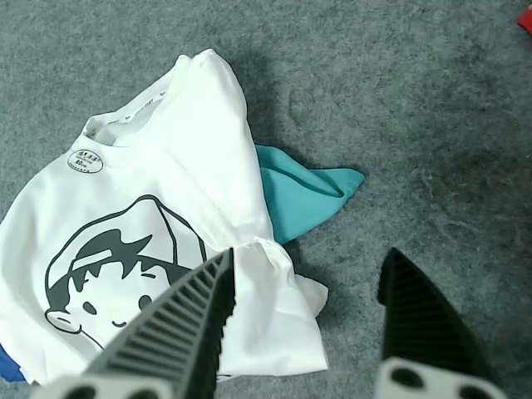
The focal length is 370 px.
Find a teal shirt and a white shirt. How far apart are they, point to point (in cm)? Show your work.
Teal shirt: at (303, 195), depth: about 27.8 cm
White shirt: at (134, 241), depth: about 26.6 cm
Gap in the image plane: about 12.6 cm
Depth gap = 27.8 - 26.6 = 1.2 cm
Distance = sqrt(gap in the image plane^2 + depth gap^2) = sqrt(12.6^2 + 1.2^2) = 12.7 cm
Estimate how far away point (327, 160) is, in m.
0.295
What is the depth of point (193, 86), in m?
0.278
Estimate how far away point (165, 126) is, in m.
0.286
